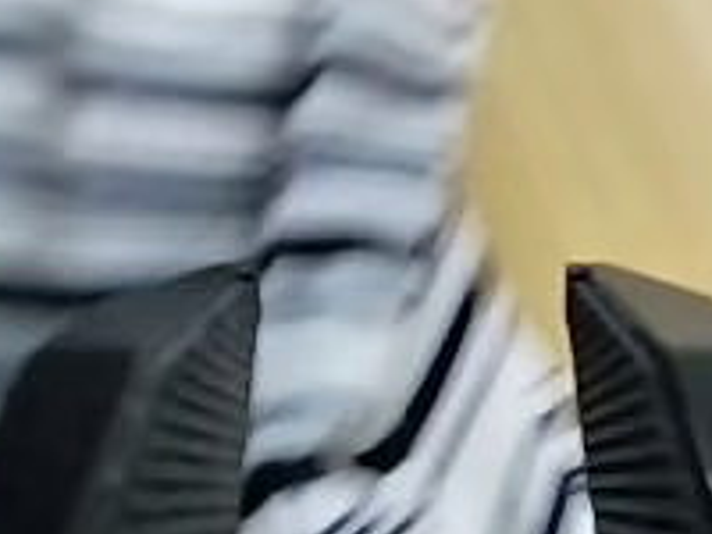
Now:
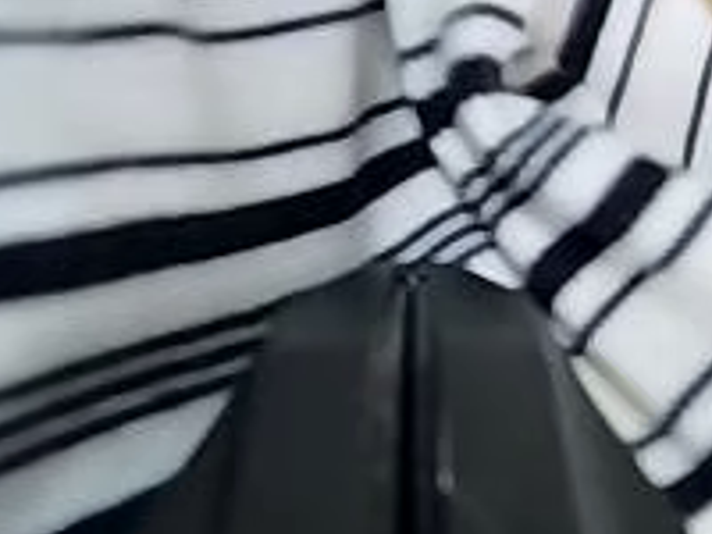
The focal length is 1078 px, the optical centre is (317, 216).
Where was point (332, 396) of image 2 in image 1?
on the gripper
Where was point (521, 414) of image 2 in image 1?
on the gripper
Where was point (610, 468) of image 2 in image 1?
on the gripper
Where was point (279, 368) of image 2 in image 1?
on the gripper
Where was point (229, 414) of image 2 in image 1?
on the gripper
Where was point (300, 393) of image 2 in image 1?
on the gripper
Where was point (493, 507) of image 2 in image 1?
on the gripper
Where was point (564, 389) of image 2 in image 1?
on the gripper
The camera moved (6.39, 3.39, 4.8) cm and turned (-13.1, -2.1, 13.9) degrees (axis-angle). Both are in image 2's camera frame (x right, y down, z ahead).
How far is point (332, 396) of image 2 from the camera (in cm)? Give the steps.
Match in image 1: it moves with the camera, so can't triangulate
Estimated depth ≈ 7.2 cm
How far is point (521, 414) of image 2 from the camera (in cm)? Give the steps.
Match in image 1: it moves with the camera, so can't triangulate
Estimated depth ≈ 7.0 cm
